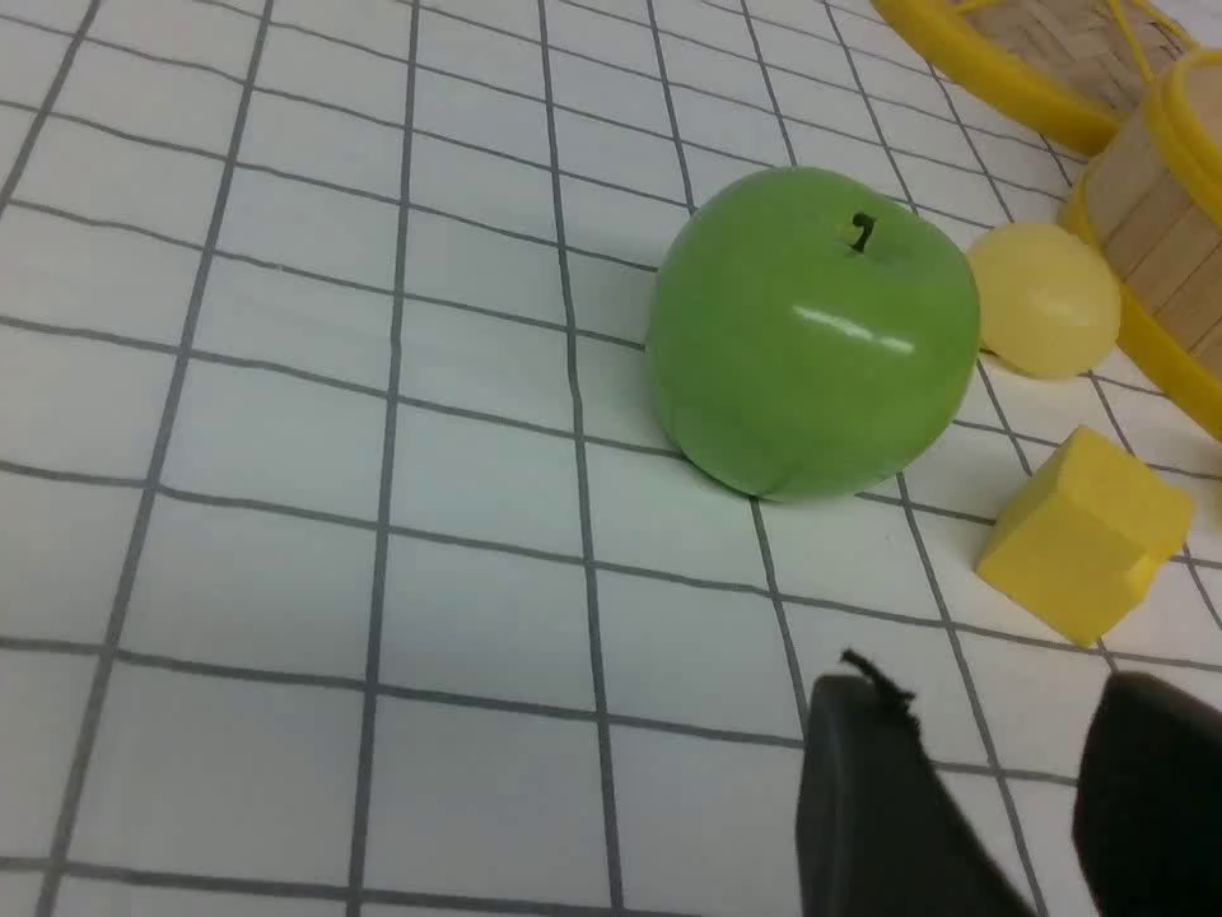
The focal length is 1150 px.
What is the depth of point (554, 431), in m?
0.286
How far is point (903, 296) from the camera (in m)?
0.254
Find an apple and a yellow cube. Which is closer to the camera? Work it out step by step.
Apple: pixel (812, 330), depth ≈ 24.9 cm
Yellow cube: pixel (1085, 534), depth ≈ 28.3 cm
Depths: 24.9 < 28.3
Closer to the camera: apple
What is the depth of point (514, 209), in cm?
34.4
